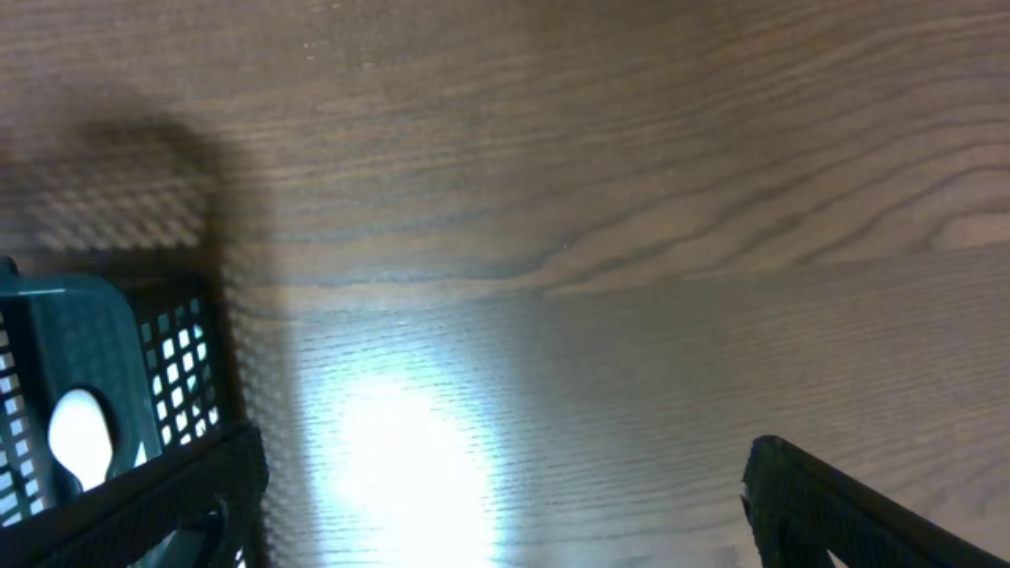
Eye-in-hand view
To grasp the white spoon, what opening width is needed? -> Approx. 3.3 centimetres.
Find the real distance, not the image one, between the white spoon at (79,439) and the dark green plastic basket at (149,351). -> Approx. 13.5 centimetres.
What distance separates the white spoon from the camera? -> Approx. 29.3 centimetres.
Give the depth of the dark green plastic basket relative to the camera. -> Approx. 21.8 centimetres.
